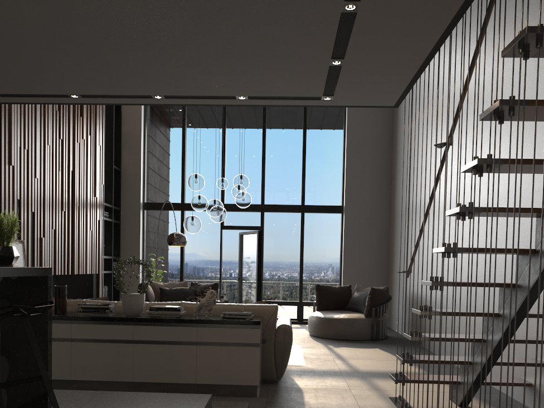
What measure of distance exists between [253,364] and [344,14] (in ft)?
9.28

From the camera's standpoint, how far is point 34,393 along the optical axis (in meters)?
2.80

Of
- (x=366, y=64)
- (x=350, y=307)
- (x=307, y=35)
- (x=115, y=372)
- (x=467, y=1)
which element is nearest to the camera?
(x=467, y=1)

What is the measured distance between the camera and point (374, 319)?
795 cm

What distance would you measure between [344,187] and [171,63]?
23.4 feet

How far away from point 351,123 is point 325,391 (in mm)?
7018

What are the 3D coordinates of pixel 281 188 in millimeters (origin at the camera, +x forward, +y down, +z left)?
(10649, -323, -196)

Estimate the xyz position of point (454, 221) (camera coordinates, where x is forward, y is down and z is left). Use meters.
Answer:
(6.36, 0.23, -2.35)

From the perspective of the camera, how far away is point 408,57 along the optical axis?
3.58 metres

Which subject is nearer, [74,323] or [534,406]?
[534,406]

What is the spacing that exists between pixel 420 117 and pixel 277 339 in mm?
5195

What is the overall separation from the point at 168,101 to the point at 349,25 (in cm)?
198

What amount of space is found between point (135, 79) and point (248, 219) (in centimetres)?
666

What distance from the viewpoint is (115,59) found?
12.2 feet

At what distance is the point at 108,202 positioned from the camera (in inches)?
392

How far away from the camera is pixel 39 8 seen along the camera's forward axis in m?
3.04

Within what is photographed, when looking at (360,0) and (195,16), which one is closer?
(360,0)

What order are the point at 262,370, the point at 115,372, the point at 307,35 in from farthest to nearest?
the point at 262,370, the point at 115,372, the point at 307,35

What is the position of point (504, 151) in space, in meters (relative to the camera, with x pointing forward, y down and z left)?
(5.06, -0.51, -2.33)

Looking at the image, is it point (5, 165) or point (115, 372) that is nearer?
point (115, 372)

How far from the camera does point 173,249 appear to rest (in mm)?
10535

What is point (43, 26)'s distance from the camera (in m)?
3.25

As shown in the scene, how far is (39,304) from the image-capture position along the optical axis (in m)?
2.59
